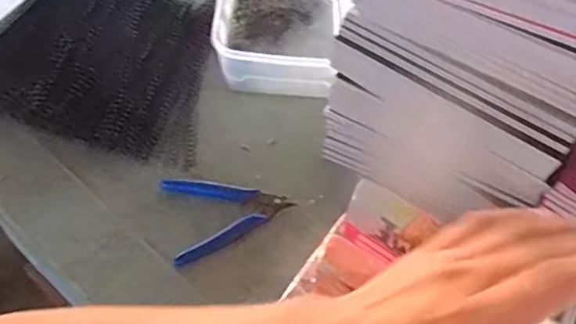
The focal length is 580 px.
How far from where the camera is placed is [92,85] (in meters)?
0.60

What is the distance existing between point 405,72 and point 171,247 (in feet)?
0.84

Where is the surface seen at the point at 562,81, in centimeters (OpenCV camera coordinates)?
(18.9, -5.6, 40.0)

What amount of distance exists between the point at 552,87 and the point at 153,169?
0.36 m

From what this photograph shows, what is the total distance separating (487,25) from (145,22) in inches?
15.15

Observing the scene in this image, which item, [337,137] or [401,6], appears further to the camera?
[337,137]

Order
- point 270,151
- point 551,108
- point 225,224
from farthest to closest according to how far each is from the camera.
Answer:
point 270,151
point 225,224
point 551,108

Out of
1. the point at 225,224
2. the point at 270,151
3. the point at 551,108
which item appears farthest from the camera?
the point at 270,151

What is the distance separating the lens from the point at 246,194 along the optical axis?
0.55 m

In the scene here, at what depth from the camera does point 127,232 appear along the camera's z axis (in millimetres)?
534

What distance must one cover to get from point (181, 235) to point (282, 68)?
0.647ft

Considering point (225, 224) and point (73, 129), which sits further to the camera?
point (73, 129)

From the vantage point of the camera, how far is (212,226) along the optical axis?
52.7cm

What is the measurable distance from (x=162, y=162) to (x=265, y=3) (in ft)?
0.83

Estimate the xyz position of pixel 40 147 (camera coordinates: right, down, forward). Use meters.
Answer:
(-0.255, -0.015, 0.597)

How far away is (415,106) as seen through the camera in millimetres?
555

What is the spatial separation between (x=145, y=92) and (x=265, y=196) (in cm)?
17.8

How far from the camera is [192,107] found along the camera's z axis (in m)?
0.61

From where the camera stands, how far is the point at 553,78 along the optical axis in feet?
1.32

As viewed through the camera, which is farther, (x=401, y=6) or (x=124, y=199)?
(x=124, y=199)

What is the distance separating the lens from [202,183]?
1.842ft

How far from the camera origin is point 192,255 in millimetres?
512

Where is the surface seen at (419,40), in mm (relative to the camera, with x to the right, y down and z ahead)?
(101, -94, 447)
